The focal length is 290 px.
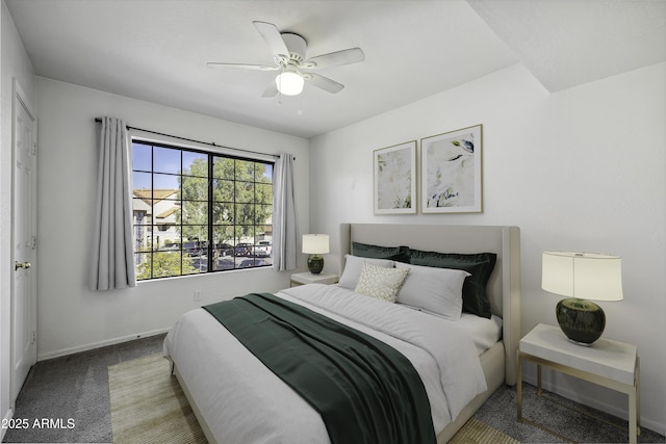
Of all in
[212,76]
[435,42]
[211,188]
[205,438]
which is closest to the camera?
[205,438]

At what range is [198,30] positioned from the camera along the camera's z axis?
6.83 ft

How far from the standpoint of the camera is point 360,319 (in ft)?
7.03

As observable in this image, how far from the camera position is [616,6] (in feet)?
4.66

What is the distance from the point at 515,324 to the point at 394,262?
3.69 feet

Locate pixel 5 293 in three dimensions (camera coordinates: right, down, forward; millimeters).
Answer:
(-2036, 447, 1824)

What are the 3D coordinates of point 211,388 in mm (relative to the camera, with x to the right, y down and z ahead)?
(-646, 887, 1562)

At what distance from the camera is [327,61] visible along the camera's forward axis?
2051 millimetres

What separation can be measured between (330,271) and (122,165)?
9.39 ft

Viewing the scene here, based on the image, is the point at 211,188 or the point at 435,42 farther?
the point at 211,188

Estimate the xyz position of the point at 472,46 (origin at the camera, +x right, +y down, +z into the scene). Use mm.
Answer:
(1067, -1340, 2234)

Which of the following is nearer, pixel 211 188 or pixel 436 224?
pixel 436 224

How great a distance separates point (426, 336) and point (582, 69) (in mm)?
2067

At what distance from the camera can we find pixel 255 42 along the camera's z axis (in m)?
2.19

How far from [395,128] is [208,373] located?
306cm

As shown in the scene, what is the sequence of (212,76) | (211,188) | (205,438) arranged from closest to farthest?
(205,438) < (212,76) < (211,188)

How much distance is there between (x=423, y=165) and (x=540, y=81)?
123cm

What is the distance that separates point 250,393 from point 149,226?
2.91 meters

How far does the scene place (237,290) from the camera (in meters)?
4.05

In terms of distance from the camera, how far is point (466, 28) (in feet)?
6.64

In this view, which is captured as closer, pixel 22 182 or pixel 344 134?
pixel 22 182

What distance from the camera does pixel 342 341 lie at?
1.74 meters

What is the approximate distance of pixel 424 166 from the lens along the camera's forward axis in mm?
3172
